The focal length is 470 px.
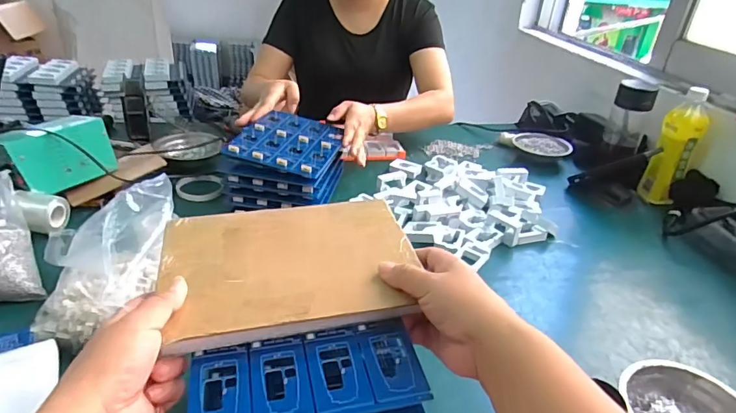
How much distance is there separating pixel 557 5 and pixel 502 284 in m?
1.057

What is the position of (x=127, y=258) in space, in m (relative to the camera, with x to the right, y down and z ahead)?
(-0.270, 0.058, 0.530)

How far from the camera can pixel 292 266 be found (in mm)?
400

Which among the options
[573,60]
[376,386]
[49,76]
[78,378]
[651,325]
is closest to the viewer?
[78,378]

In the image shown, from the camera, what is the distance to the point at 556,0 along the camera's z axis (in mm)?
1379

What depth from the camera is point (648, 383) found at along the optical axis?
0.501 metres

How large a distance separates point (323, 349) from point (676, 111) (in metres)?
0.805

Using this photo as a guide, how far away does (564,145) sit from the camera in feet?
3.372

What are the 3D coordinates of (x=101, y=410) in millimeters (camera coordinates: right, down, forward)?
(-155, 119, 276)

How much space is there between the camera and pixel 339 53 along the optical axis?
3.603 feet

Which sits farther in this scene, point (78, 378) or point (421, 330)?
point (421, 330)

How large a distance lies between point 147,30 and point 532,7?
1437 millimetres

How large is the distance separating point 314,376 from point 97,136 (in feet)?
2.091

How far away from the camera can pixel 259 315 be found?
34.9 centimetres

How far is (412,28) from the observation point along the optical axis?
1075 millimetres

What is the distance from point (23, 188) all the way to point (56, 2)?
1415mm

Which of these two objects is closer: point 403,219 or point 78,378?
point 78,378

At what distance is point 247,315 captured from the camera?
34.9 centimetres

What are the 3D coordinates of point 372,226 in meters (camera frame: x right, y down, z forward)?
(0.004, 0.019, 0.450)

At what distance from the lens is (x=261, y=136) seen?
795 mm

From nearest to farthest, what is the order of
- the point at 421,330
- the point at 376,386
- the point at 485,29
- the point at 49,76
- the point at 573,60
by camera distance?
the point at 376,386, the point at 421,330, the point at 49,76, the point at 573,60, the point at 485,29

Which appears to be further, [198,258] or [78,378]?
[198,258]

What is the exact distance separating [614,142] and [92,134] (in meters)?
0.956
